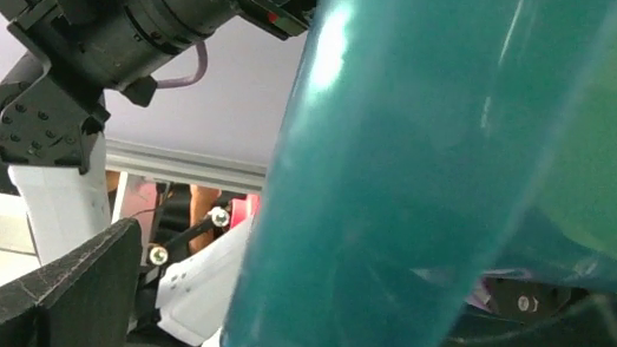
to reach the teal container at [440, 191] do the jaws go right? yes
